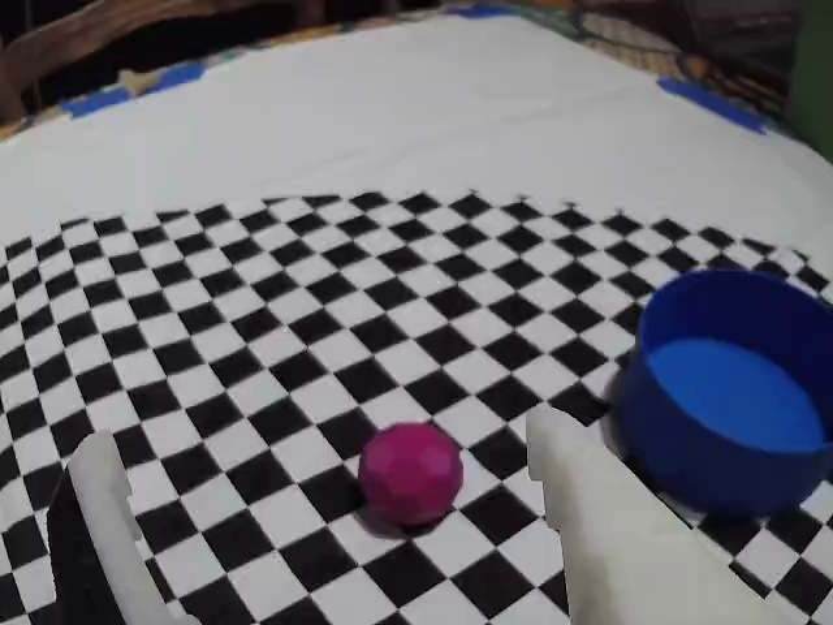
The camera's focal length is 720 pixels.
- How much is the width of the ball?
- 1.3 inches.
- i need the depth for the ball
- 8.4 inches.
